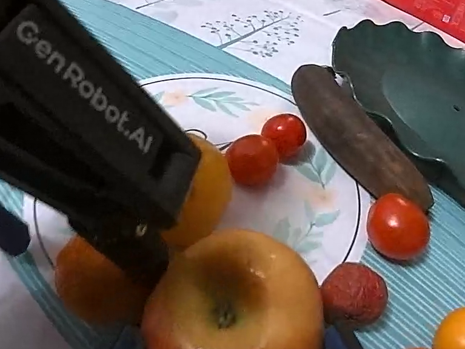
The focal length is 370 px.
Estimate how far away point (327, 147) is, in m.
0.222
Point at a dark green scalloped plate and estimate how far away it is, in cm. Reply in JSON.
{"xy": [458, 115], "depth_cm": 27.0}
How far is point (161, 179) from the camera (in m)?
0.077
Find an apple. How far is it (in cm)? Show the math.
Position in the image: (233, 317)
Edge pixels: (145, 343), (322, 307)
Apparent size = √((322 - 145)² + (343 - 307)²) = 181 px
Physical size ≈ 6.0 cm
Depth = focal length · physical size / apparent size = 370 · 6.0 / 181 = 12.3 cm
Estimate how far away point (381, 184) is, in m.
0.199
